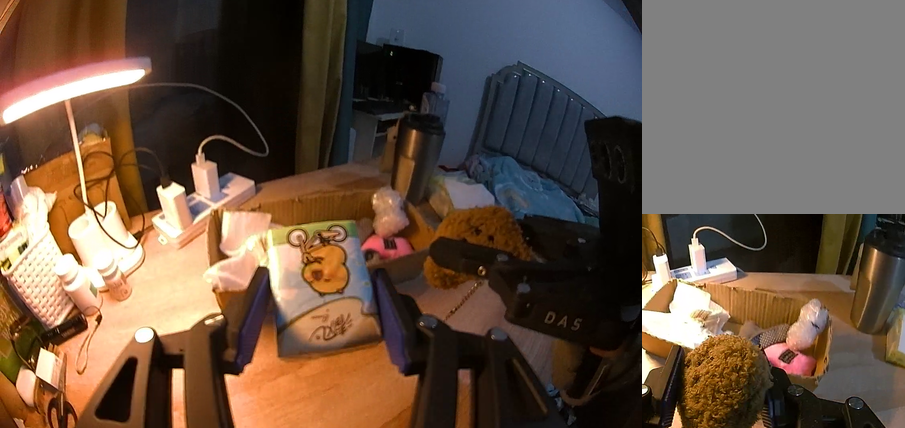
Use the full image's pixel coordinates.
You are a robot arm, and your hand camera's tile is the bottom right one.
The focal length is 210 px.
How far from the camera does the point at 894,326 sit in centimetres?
31.9

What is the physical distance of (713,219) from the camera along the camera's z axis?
2.246 ft

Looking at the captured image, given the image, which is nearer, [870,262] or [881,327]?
[870,262]

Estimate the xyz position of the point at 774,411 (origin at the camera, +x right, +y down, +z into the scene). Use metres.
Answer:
(0.002, 0.035, 0.076)

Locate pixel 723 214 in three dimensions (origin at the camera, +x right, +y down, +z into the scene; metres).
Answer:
(-0.172, -0.400, 0.694)

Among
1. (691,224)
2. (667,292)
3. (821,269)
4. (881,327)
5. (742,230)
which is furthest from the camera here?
(821,269)

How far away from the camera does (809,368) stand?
0.26 meters

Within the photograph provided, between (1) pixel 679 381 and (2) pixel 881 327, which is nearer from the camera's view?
(1) pixel 679 381

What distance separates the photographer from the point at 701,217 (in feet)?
2.15

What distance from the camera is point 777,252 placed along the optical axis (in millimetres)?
919

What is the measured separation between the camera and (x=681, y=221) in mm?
620

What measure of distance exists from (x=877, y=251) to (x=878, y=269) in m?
0.03

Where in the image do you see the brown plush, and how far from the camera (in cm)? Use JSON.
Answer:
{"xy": [723, 396], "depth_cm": 7.3}

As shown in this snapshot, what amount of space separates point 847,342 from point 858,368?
0.180 feet

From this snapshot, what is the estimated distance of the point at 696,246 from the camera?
40.8 centimetres

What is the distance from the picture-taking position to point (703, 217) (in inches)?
25.94

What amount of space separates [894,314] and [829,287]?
0.17m

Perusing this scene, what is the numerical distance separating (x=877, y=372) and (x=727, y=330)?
0.838 feet
